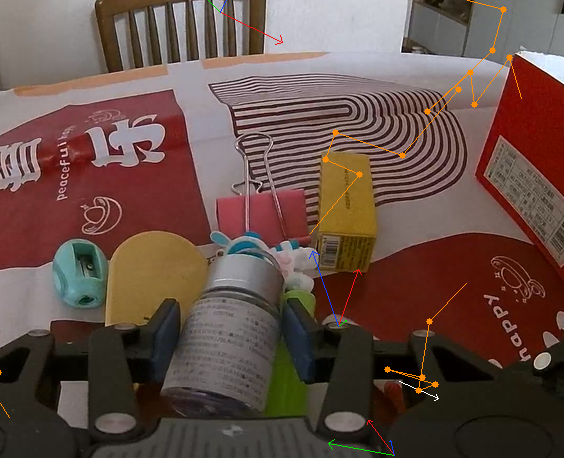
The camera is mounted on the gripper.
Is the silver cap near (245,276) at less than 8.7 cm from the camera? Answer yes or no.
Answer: no
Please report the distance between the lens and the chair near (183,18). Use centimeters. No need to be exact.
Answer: ~92 cm
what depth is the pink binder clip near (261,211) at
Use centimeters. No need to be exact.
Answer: ~22 cm
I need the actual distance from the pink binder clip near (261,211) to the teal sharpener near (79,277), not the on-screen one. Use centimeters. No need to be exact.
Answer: ~10 cm
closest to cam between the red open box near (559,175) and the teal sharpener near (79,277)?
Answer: the teal sharpener
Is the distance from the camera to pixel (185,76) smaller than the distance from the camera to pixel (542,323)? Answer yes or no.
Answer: no
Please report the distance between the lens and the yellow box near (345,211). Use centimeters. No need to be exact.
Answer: ~21 cm
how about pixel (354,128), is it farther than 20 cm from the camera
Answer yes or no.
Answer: yes
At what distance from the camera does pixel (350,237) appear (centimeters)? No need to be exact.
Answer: ~20 cm
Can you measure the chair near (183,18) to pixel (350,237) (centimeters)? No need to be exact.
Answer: ~96 cm
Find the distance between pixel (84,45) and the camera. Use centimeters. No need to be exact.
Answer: ~86 cm
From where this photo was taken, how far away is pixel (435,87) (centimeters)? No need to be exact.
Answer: ~39 cm
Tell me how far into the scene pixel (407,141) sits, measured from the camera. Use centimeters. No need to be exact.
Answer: ~31 cm
